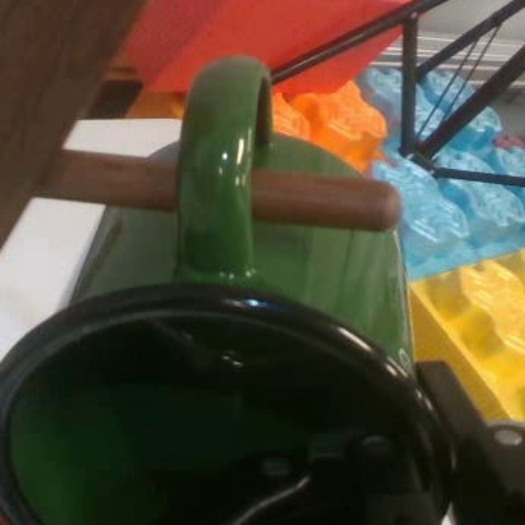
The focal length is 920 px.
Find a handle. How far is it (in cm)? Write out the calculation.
Pixel: (229, 104)
Endpoints: (178, 166), (249, 171)
Apparent size = sqrt((249 - 178)^2 + (171 - 166)^2) = 71 px
Physical size: about 1.1 cm
Distance from the camera = focal length * physical size / apparent size = 920 * 1.1 / 71 = 14.3 cm
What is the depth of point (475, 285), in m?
0.92
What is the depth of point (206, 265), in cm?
15.0
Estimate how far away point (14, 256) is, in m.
0.52
